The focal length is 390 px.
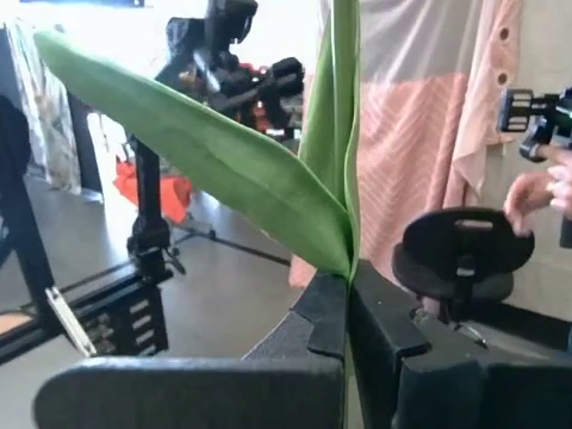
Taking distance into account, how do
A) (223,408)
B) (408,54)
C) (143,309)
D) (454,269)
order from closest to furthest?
(223,408)
(143,309)
(454,269)
(408,54)

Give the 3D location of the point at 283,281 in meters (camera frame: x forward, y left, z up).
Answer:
(2.606, 0.016, -0.454)

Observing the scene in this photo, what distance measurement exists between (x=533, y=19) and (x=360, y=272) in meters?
1.819

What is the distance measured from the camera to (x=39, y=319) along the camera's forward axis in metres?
0.782

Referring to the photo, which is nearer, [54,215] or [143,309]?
[143,309]

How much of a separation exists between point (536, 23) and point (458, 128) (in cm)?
48.3

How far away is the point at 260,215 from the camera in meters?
0.102

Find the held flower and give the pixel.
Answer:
(336, 142)

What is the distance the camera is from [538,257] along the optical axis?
173.9cm

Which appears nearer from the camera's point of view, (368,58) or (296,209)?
(296,209)

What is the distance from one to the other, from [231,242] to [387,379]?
316.0 cm

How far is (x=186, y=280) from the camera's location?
8.718 feet

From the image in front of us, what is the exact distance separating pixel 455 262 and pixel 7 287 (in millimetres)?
2659

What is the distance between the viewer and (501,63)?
152.0 cm

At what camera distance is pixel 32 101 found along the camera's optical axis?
3946 millimetres

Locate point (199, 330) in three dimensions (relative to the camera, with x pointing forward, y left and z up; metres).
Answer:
(2.141, 0.471, -0.638)

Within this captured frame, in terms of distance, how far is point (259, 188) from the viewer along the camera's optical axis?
0.101m

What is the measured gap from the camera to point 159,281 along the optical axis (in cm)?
97.6
